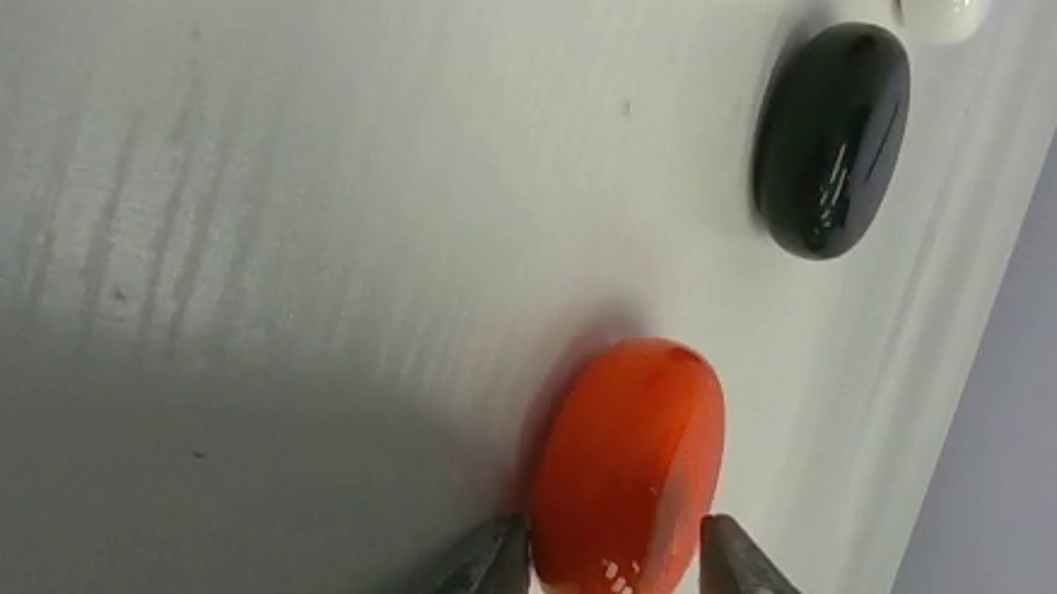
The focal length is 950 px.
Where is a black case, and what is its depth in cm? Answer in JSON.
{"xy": [831, 141], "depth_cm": 18.2}
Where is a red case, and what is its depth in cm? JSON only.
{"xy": [628, 481], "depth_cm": 14.2}
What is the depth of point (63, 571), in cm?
8.1
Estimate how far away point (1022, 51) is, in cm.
45.3
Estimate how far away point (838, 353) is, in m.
0.315
